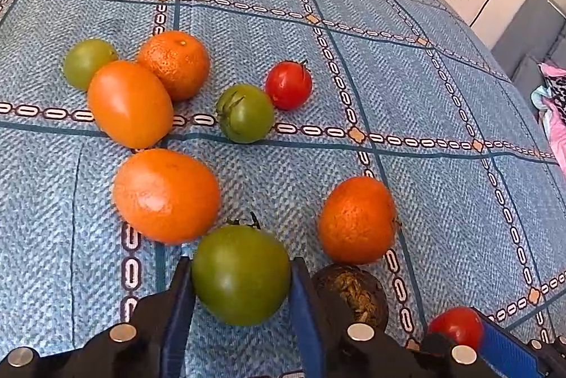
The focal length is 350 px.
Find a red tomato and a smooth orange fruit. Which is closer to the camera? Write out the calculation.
Red tomato: at (288, 85), depth ≈ 18.6 cm
Smooth orange fruit: at (165, 194), depth ≈ 12.2 cm
Depths: 12.2 < 18.6
Closer to the camera: smooth orange fruit
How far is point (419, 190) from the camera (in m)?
0.20
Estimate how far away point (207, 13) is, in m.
0.24
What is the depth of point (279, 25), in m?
0.26
